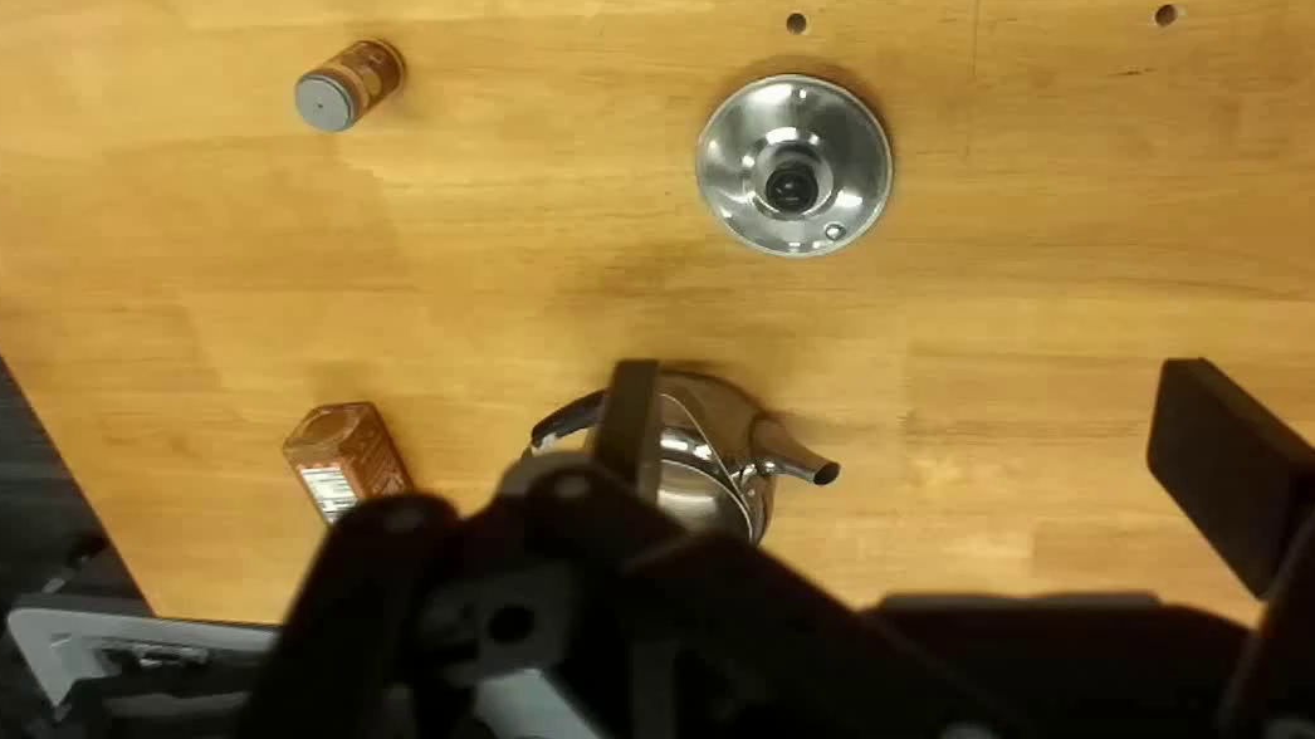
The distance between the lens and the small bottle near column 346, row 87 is 40.6 cm.
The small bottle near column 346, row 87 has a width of 3.0 cm.
